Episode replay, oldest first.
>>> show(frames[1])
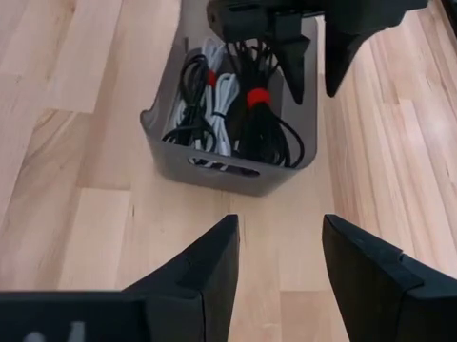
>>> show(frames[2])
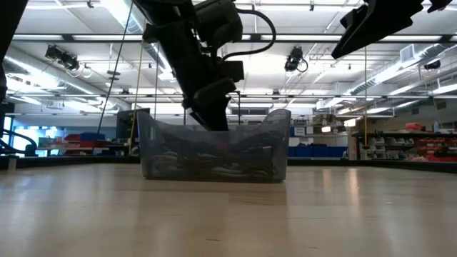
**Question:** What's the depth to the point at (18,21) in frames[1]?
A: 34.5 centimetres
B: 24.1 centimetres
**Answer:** A

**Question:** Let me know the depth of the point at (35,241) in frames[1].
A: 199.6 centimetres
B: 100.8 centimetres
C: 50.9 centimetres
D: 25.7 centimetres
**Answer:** D

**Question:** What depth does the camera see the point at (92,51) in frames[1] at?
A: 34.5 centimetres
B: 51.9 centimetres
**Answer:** A

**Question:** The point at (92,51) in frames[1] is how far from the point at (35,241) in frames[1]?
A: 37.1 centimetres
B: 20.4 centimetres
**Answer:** B

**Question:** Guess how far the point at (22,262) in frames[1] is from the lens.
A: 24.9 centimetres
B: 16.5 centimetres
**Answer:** A

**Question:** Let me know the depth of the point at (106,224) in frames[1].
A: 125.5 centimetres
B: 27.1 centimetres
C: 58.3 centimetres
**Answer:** B

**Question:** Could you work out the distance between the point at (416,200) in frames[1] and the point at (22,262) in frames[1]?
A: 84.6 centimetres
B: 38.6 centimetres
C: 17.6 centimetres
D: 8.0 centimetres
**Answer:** B

